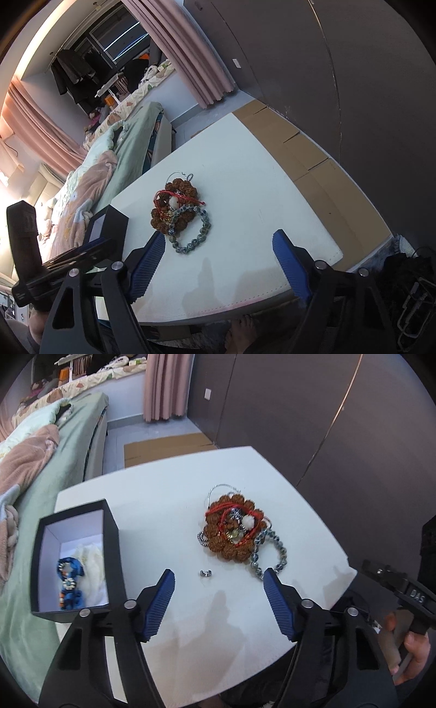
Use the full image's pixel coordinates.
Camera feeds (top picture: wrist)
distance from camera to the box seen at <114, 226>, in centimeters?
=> It's 29.5cm away.
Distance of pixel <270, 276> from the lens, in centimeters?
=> Estimated at 13.8cm.
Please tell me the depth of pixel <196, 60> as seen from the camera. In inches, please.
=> 48.7in.
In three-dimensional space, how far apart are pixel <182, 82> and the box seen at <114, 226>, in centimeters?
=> Somewhere around 169.5cm.
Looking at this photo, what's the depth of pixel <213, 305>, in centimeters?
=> It's 14.7cm away.
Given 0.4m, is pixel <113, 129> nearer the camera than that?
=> No
